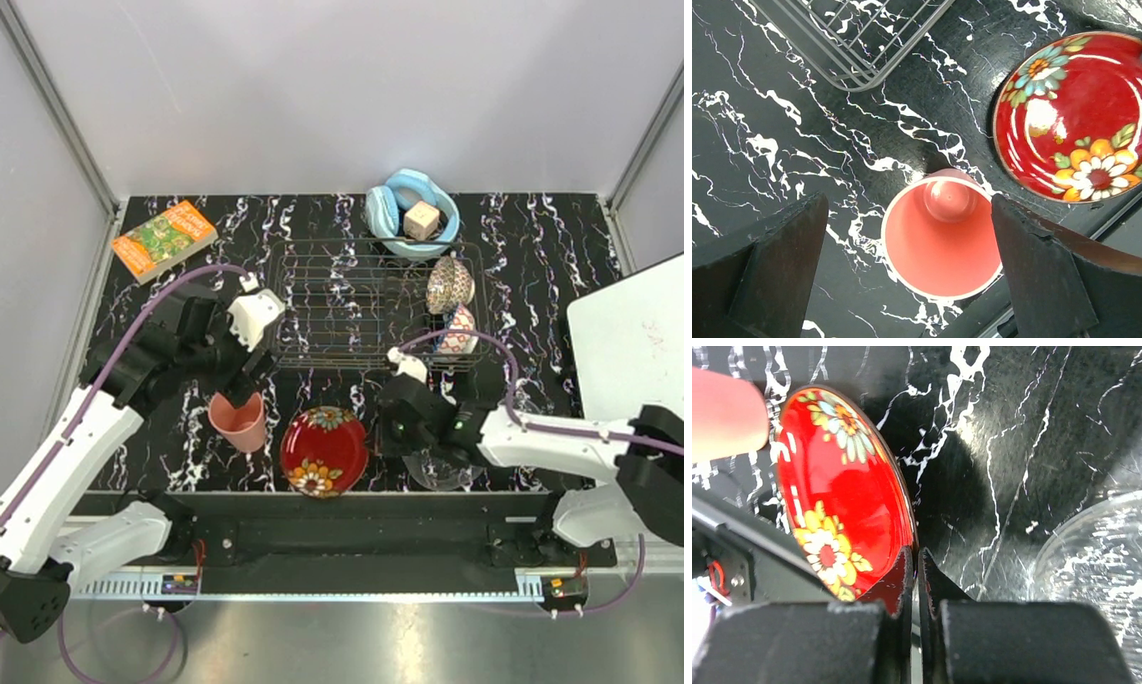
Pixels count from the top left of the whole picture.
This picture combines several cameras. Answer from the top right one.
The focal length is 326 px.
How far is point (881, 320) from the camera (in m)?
0.374
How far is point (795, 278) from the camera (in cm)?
10.7
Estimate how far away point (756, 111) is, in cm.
36.7
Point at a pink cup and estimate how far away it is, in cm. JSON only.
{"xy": [938, 245], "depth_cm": 29.4}
